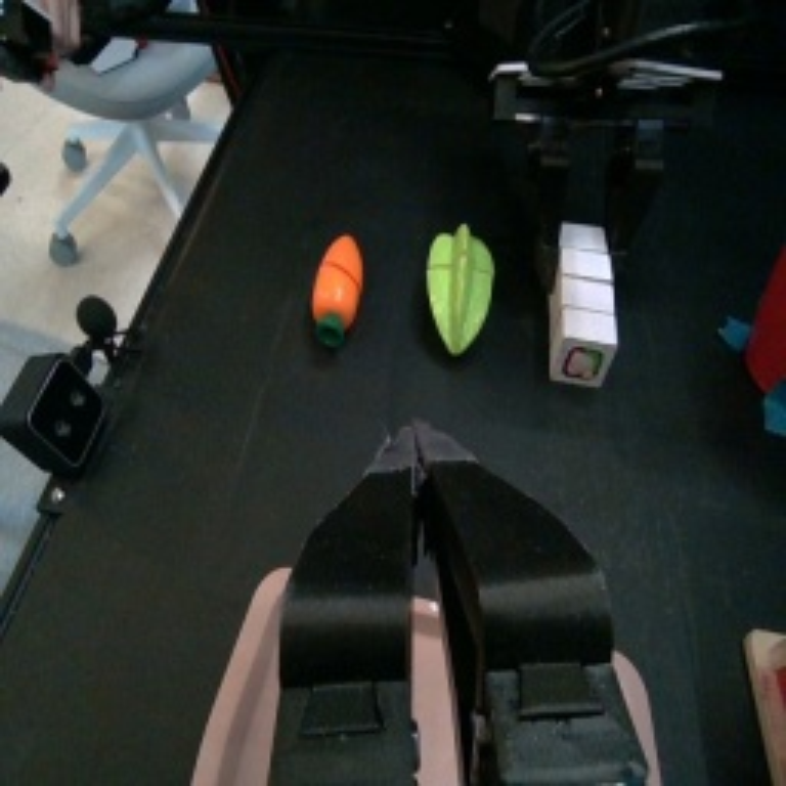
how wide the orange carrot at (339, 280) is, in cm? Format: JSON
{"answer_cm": 3.3}
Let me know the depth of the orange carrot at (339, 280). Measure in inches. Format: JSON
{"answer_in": 13.7}
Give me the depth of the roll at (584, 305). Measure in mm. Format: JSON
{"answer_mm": 320}
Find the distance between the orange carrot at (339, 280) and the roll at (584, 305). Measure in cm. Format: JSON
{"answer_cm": 16.9}
